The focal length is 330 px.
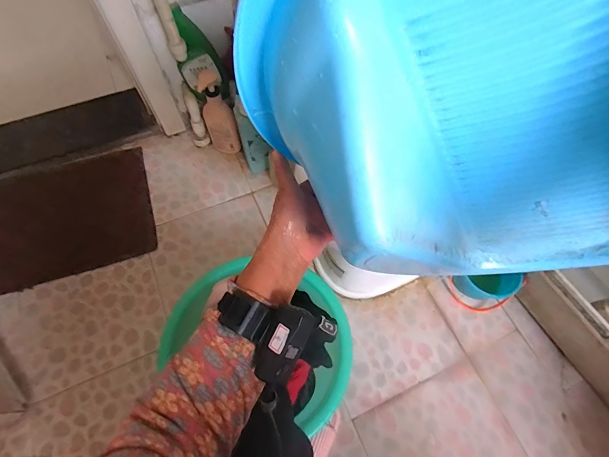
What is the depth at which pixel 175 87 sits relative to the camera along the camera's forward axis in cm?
89.8

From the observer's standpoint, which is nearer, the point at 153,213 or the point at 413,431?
the point at 413,431

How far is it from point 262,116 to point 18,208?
3.063ft

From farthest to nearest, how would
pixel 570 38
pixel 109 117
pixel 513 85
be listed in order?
pixel 109 117
pixel 513 85
pixel 570 38

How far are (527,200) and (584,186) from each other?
1.63 inches

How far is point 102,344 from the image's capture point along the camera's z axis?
30.54 inches

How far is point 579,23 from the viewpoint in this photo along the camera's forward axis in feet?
0.597

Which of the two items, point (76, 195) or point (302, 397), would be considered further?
point (76, 195)

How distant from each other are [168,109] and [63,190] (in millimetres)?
372

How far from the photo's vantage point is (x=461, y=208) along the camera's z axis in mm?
320

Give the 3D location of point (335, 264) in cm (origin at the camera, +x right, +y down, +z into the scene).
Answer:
(6.8, 7.9, 74.6)

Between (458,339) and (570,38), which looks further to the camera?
(458,339)

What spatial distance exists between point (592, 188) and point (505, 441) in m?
0.675

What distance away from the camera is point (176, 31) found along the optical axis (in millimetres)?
713

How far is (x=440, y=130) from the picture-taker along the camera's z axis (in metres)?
0.253

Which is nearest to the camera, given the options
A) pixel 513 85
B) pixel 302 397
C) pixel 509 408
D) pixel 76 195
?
pixel 513 85

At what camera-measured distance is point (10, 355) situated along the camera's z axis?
29.92 inches

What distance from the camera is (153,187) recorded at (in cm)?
94.2

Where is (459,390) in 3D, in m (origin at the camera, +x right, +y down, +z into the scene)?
(0.339, 0.353, 0.739)

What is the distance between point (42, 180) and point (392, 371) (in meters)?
1.063

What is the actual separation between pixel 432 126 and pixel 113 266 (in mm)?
841

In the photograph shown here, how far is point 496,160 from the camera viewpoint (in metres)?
0.271

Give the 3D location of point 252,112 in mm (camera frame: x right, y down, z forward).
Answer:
(-51, -116, 330)
